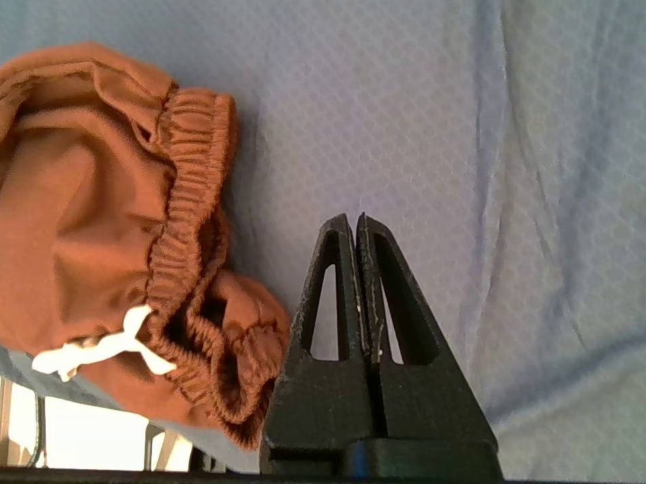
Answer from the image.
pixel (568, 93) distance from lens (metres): 0.197
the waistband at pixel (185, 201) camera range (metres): 0.254
